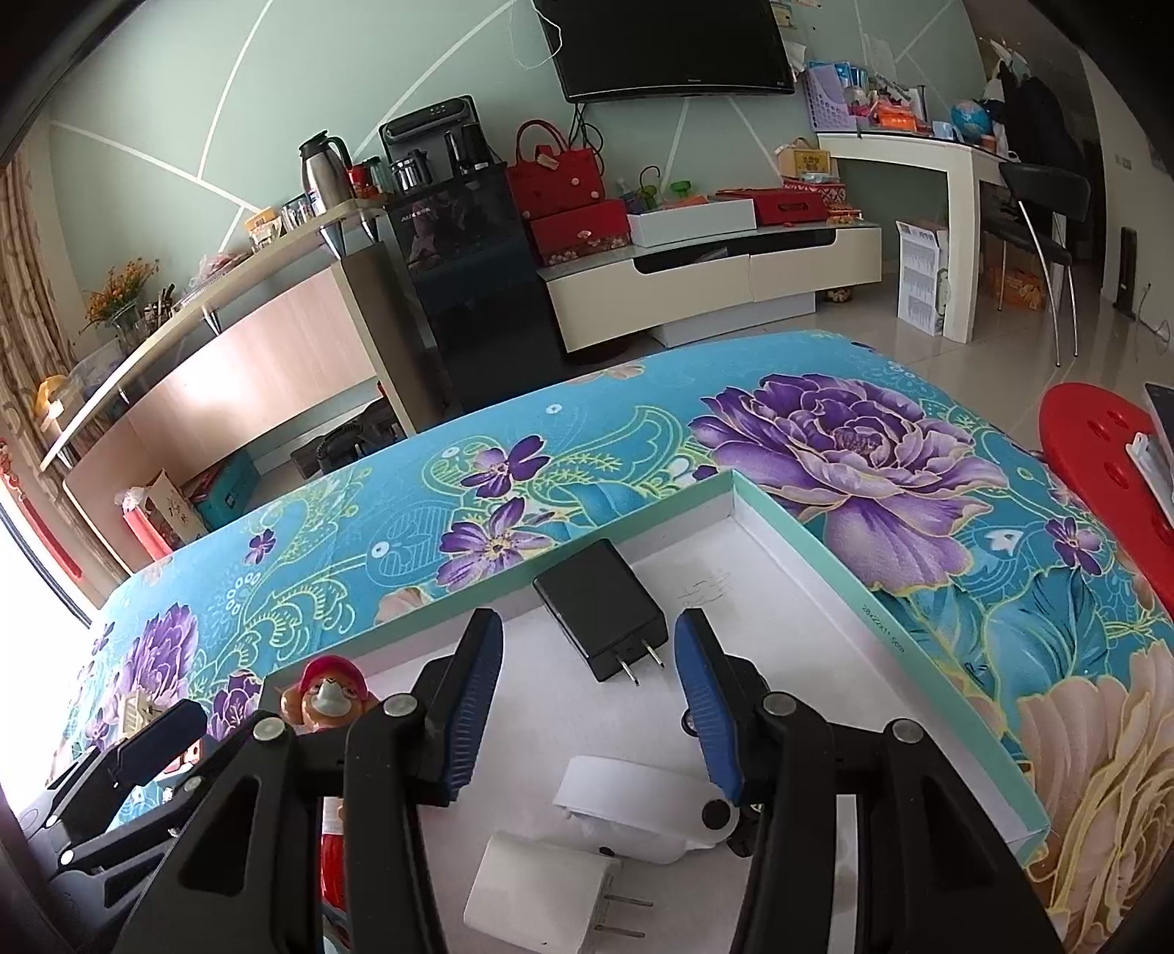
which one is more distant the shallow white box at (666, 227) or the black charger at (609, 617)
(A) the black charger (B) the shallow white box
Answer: (B)
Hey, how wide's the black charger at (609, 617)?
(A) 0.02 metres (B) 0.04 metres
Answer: (B)
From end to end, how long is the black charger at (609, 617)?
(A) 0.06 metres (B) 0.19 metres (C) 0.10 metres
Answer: (A)
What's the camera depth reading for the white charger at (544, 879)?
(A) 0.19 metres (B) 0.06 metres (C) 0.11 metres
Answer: (C)
